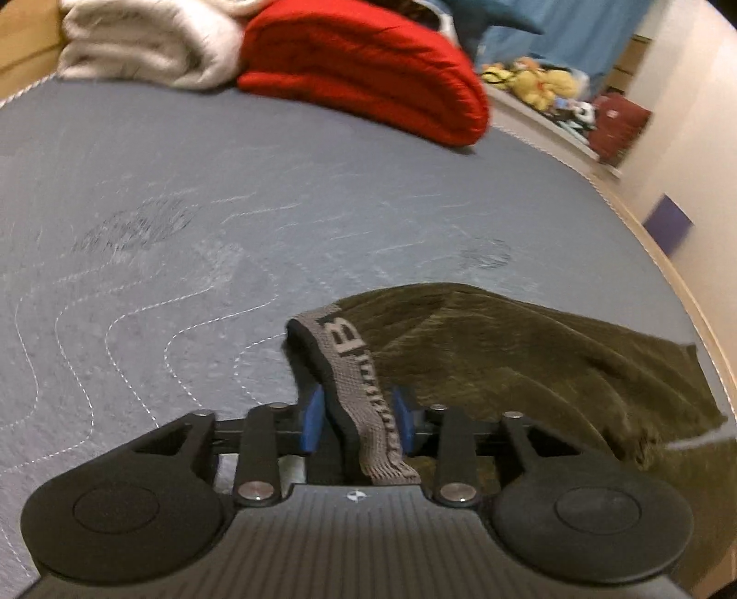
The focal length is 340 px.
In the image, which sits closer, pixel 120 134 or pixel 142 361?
pixel 142 361

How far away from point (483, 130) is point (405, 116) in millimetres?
205

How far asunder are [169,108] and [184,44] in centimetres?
19.1

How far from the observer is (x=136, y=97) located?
515mm

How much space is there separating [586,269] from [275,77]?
81.2 cm

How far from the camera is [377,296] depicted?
1.032 feet

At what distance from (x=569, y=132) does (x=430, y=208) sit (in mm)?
1343

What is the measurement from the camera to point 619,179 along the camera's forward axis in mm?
1278

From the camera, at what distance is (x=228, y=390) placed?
245mm

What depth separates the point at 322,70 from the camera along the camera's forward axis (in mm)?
628

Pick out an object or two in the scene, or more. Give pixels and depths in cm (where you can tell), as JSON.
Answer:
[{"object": "red folded quilt", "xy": [369, 64], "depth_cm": 60.1}, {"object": "dark olive corduroy pants", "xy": [530, 359]}, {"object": "grey mattress", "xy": [230, 207], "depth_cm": 37.8}, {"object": "cream blanket", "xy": [152, 41]}]

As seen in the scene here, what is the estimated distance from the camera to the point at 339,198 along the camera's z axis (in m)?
0.46

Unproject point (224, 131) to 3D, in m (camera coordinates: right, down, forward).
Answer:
(-0.237, -0.309, 0.500)

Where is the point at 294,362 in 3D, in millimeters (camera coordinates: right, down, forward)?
(-55, 44, 274)

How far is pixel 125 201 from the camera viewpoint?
33.0 centimetres

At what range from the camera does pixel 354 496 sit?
0.199ft

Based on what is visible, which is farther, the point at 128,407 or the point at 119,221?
the point at 119,221

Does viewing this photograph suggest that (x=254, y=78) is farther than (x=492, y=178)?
No
